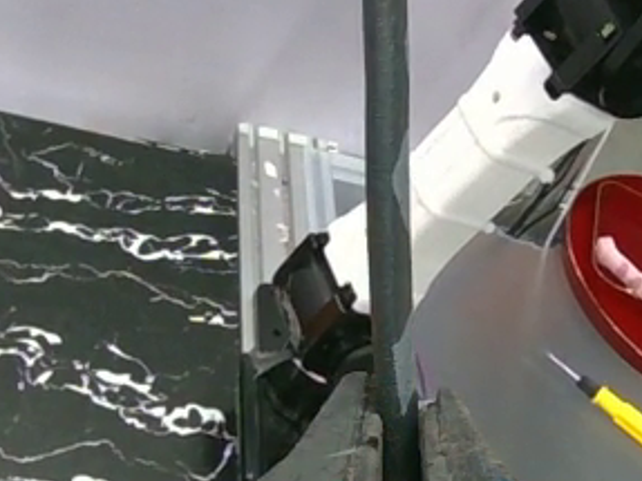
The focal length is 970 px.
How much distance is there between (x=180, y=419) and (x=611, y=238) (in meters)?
0.507

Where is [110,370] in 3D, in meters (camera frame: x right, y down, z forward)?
(-0.146, 0.091, 0.694)

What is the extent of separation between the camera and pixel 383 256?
12.1cm

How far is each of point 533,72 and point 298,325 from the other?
0.229 meters

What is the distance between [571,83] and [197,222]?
40.6cm

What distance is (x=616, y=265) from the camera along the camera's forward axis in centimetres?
92.3

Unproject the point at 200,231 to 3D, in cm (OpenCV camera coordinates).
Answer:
(-9.7, -0.7, 81.2)

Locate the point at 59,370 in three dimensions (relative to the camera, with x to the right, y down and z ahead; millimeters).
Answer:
(-177, 89, 680)

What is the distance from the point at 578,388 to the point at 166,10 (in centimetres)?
47.6

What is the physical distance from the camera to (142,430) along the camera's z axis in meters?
0.669

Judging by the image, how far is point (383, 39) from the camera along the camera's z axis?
0.118 metres

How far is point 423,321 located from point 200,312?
0.196 m

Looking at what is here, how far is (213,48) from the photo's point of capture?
0.839 metres

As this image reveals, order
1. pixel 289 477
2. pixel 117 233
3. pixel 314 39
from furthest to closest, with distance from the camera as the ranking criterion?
pixel 314 39 → pixel 117 233 → pixel 289 477

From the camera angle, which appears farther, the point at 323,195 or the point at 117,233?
the point at 323,195

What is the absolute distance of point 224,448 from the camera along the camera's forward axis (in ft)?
2.234

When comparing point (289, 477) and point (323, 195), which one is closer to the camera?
point (289, 477)

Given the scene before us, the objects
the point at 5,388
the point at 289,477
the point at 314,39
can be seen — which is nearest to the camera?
the point at 289,477

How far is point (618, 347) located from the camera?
884 millimetres

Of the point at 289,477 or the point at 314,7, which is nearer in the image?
the point at 289,477

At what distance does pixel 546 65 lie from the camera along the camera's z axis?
0.502 metres

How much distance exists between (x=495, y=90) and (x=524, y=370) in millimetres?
369

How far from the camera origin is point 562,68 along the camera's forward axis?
1.614 feet
